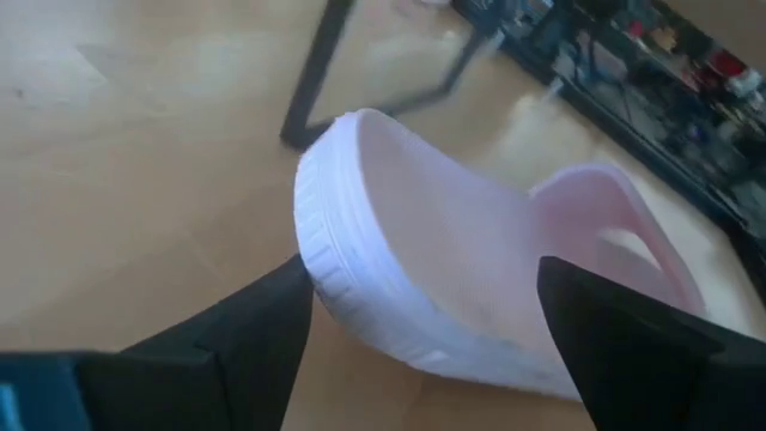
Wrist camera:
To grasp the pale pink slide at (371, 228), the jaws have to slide left.
